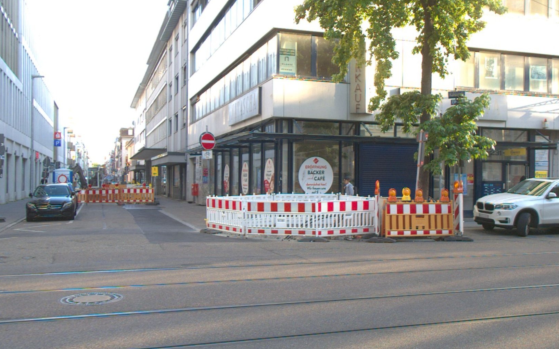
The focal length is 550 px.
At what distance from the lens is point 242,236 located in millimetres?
16273

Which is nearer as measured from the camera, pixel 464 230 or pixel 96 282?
pixel 96 282

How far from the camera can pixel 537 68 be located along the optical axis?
2361cm

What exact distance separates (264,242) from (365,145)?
8.27 m

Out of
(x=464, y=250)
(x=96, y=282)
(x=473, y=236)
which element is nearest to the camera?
(x=96, y=282)

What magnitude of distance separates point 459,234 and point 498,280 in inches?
299

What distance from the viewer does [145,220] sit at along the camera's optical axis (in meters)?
23.2

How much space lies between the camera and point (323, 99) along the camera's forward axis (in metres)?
20.3

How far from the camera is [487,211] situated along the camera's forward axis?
17.6 meters

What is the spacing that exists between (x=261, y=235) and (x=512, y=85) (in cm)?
1350

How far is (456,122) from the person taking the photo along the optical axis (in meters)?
16.2

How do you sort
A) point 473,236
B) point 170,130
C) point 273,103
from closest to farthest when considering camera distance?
point 473,236 < point 273,103 < point 170,130

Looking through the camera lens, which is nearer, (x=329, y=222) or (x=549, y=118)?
(x=329, y=222)

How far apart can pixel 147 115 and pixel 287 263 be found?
6504 cm

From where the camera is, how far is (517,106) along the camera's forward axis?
23.0 m

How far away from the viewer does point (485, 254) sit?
11503 mm

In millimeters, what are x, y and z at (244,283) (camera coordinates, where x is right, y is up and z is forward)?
(-528, -1579, 8357)

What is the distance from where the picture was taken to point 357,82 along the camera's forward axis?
2056 cm

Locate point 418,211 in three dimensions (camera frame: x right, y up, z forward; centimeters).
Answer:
(388, -99, 1544)

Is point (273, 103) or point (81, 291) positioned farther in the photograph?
point (273, 103)

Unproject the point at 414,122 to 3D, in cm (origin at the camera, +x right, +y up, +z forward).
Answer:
(434, 160, 1775)

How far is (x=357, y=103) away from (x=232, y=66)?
813 centimetres

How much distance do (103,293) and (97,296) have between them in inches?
10.3
